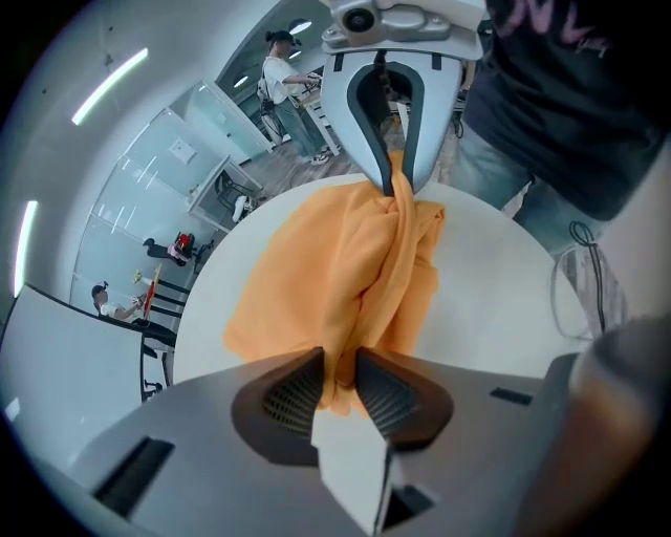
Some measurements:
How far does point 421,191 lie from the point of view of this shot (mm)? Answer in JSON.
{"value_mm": 190}
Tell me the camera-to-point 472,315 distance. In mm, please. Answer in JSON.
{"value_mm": 119}
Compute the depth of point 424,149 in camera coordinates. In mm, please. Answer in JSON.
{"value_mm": 78}
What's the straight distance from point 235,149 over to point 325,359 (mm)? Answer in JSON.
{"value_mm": 4994}
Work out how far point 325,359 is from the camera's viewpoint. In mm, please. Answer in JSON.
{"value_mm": 100}
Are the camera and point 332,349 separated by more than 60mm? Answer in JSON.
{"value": true}
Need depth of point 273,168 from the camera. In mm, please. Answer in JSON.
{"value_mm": 2416}
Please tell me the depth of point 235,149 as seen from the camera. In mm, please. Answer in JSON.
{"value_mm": 3018}
